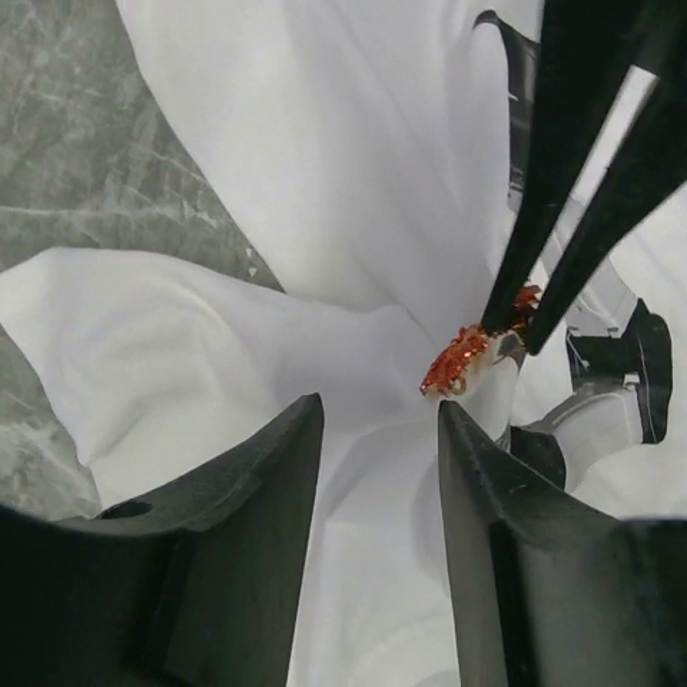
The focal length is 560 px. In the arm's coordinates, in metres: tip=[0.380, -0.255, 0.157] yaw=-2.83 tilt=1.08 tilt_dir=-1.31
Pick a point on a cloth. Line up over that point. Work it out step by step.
Cloth: at (344, 122)
Where the gripper would land: (365, 434)
Offset right in the picture ≈ -0.015 m
Offset up in the picture ≈ 0.171 m
Picture right, in the arm's axes = (cos(yaw), sin(yaw)) = (cos(-2.83), sin(-2.83)) = (-0.952, -0.307)
Picture up, in the arm's axes = (-sin(yaw), cos(yaw)) = (0.307, -0.952)
Move = offset right · picture right + offset up · picture up = -0.015 · (-0.952, -0.307) + 0.171 · (0.307, -0.952) = (0.067, -0.158) m
New position = tip + move = (0.380, -0.255) + (0.067, -0.158) = (0.447, -0.413) m
Distance to move = √(0.067² + (-0.158)²) = 0.172 m
Lined up to begin with (within 0.02 m)? 0.172 ≥ 0.02, so no
